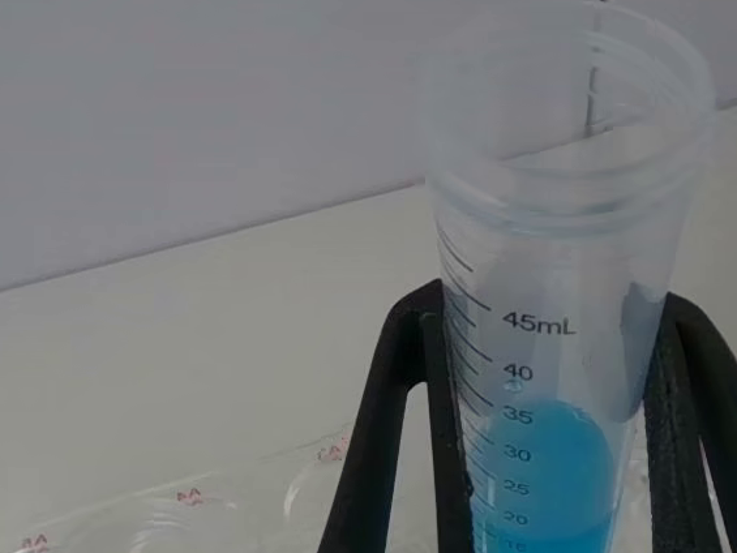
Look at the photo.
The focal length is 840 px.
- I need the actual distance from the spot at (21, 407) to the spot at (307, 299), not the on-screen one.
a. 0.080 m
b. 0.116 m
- b
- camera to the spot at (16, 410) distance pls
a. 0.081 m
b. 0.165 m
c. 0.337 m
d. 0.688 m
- c
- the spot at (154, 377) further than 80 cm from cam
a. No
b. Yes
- a
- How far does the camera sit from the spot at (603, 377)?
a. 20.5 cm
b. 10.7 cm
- b
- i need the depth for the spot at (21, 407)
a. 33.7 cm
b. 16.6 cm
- a
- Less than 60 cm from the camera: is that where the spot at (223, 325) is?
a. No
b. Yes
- b
